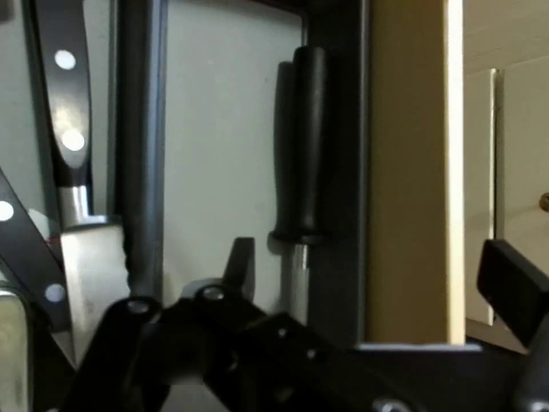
### Camera distance of the knife sharpener at 310,143? Roughly is fine. Answer in a sentence.
Relative to the camera, the knife sharpener at 310,143 sits at a depth of 236 millimeters.

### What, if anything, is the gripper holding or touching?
The gripper does not appear to be holding anything.

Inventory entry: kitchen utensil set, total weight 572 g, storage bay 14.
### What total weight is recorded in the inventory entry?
572 g

### Please identify which of the surface at 480,314 and the surface at 314,36 is nearest the camera. Answer in a sentence.
Checking the surface at 480,314 against the surface at 314,36, the one with less depth is the surface at 314,36.

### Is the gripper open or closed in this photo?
It is open

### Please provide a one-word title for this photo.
Drawer

